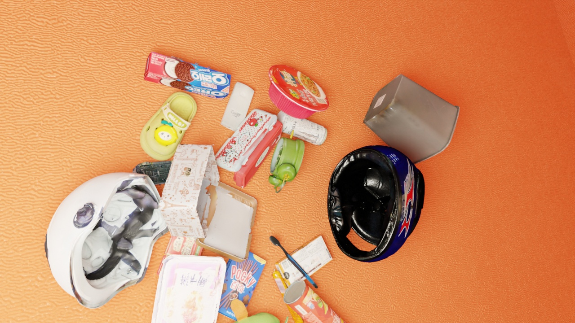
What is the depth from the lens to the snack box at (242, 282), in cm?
98.1
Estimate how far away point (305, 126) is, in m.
1.132
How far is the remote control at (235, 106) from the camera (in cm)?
109.9
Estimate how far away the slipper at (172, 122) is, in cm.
96.8
